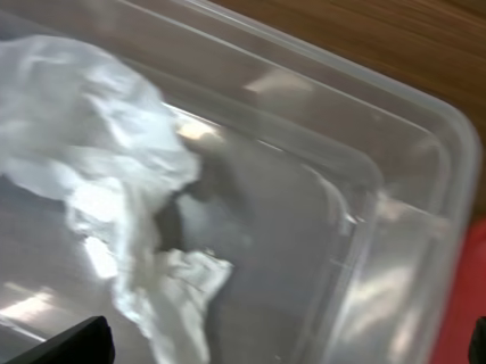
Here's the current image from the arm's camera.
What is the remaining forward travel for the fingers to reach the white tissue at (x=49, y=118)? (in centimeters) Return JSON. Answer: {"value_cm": 11.9}
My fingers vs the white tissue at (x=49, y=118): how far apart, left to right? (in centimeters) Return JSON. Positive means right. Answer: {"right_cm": -12.6}
